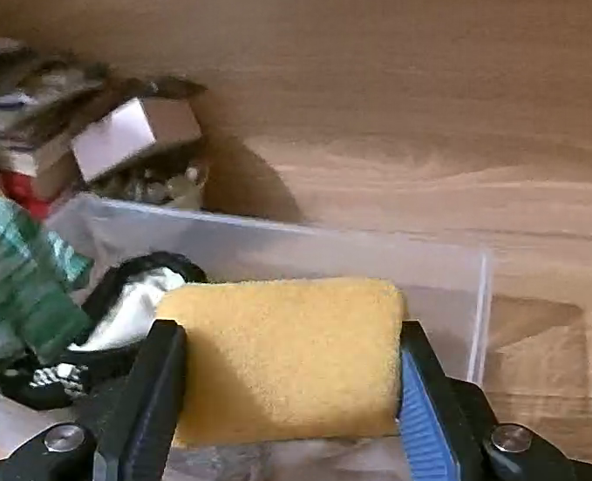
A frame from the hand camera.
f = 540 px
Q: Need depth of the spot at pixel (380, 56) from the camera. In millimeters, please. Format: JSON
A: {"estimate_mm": 349}
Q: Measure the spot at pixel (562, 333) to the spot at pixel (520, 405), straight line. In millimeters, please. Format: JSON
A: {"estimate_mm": 67}
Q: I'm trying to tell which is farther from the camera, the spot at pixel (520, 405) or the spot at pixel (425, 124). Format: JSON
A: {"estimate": "spot at pixel (425, 124)"}
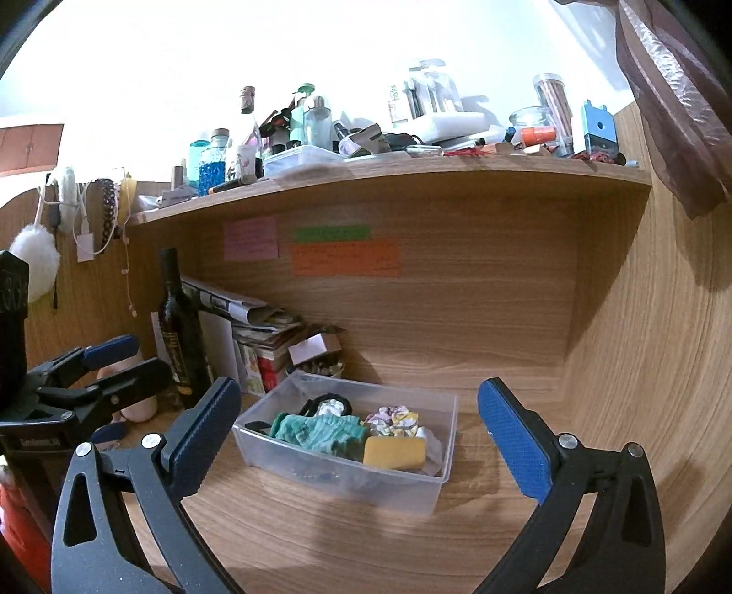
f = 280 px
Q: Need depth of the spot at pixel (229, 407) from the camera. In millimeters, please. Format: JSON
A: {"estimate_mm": 95}
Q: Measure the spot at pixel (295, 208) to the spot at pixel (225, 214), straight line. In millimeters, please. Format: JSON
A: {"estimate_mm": 130}
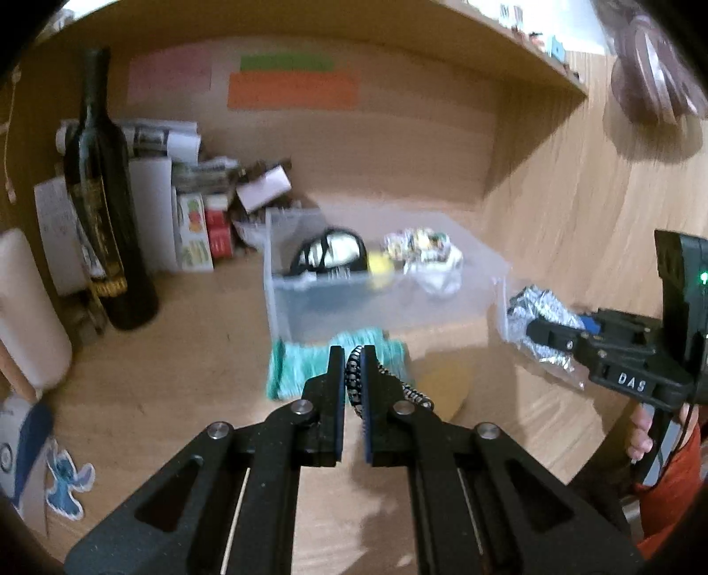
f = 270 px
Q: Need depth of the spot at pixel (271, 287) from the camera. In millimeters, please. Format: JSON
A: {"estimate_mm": 194}
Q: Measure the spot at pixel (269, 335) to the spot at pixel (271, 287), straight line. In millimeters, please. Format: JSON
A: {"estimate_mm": 78}
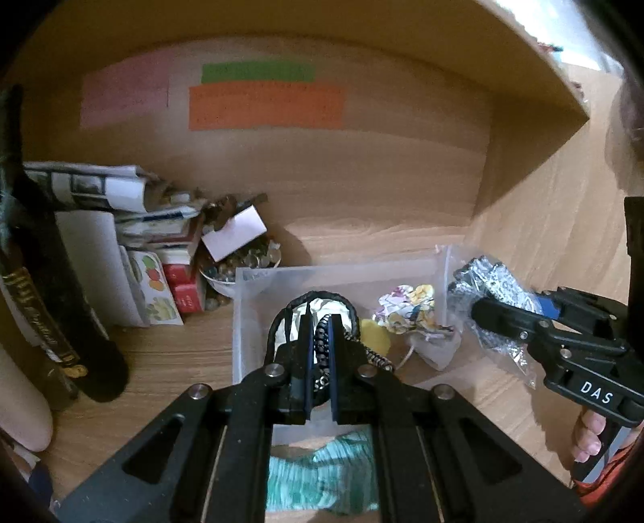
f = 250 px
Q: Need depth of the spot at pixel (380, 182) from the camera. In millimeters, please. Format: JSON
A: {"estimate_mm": 369}
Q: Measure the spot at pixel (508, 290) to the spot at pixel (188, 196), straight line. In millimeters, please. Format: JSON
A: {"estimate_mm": 316}
